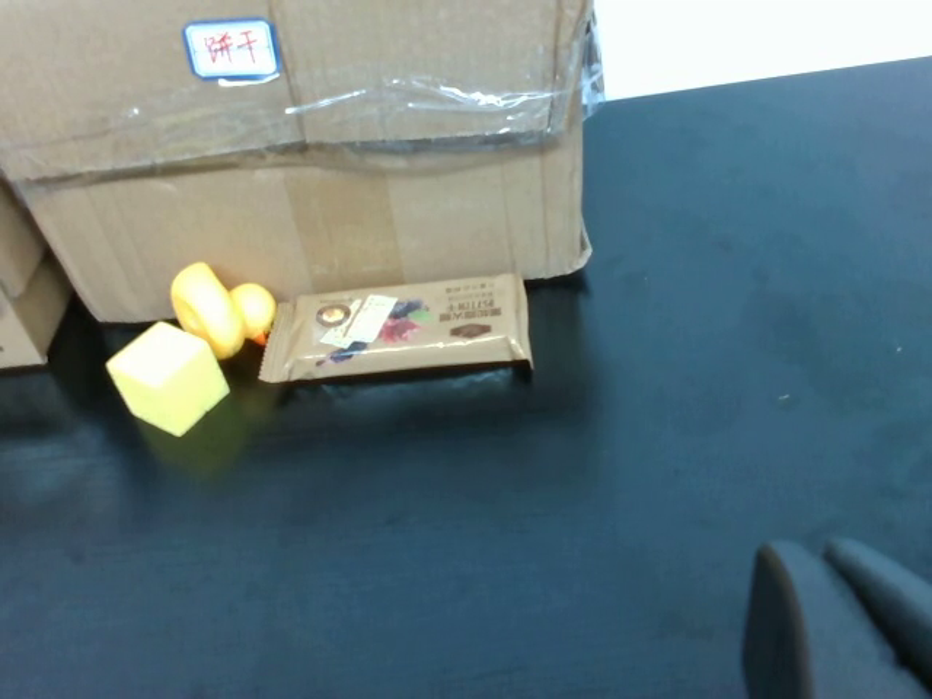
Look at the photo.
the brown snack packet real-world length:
0.135 meters
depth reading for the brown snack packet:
0.447 meters
